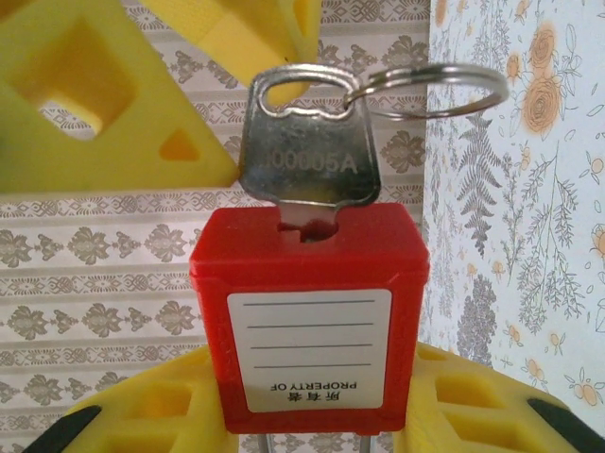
**camera to pixel column 551, row 327 distance pls
A rough figure will do.**
Around 279 mm

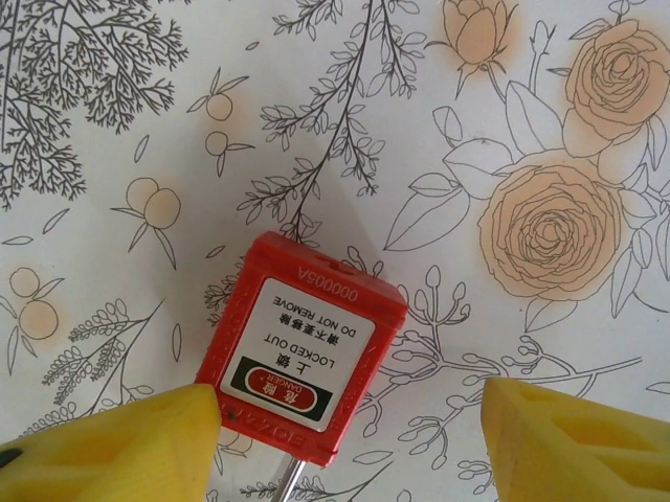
**camera to pixel column 177, row 205 distance pls
A rough figure will do.**
Around 107 mm

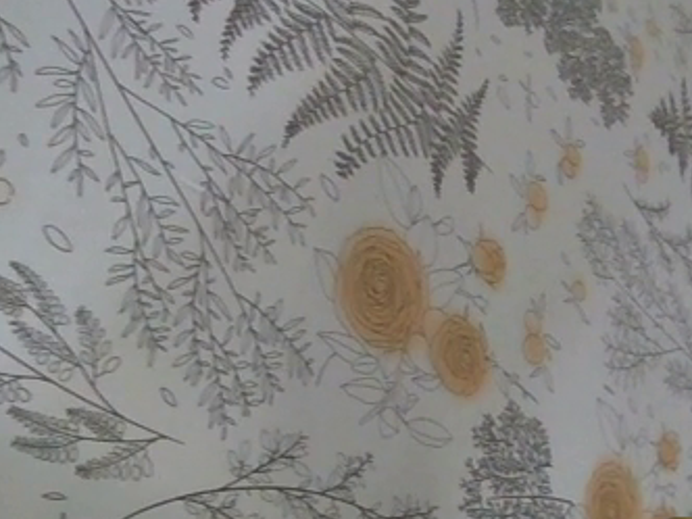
**camera to pixel column 630, row 303 distance pls
A rough figure will do.**
Around 362 mm

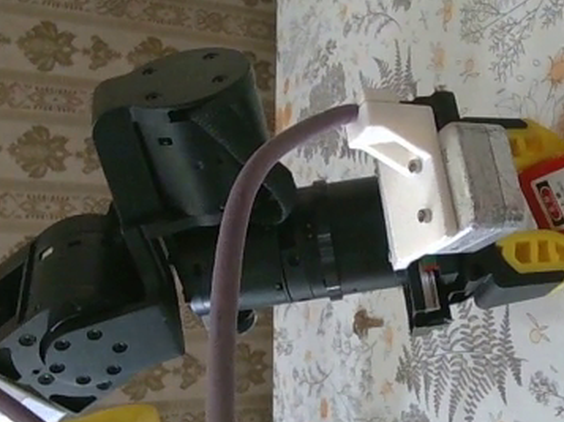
**camera to pixel column 234, row 103 distance pls
A rough figure will do.**
Around 247 mm

